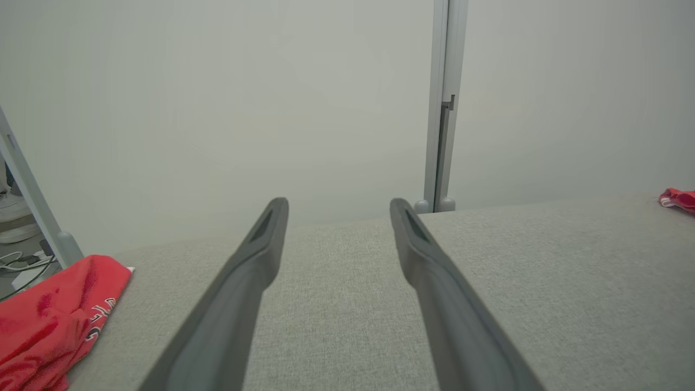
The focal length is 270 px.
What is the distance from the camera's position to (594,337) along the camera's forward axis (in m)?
0.192

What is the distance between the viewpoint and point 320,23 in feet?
1.707

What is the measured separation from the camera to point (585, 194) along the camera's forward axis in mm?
721

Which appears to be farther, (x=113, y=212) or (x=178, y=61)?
(x=113, y=212)

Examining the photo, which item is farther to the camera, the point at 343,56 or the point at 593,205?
the point at 343,56

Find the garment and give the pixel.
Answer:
(678, 197)

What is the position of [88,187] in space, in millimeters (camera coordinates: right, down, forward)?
(-634, -4, 624)

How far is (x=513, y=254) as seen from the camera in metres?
0.288

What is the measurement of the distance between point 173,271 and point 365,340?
0.253 meters

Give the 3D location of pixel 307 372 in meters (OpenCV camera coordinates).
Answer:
(-0.029, 0.133, 0.190)

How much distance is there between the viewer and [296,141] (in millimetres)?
612

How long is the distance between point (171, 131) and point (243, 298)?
2.151 feet

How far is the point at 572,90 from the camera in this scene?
60.4 cm

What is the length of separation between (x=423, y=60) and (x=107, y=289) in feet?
2.100

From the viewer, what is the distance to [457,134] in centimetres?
63.4

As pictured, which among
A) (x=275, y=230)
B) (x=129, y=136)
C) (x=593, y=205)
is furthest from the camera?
(x=129, y=136)

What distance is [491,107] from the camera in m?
0.611

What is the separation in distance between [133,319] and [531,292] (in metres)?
0.379
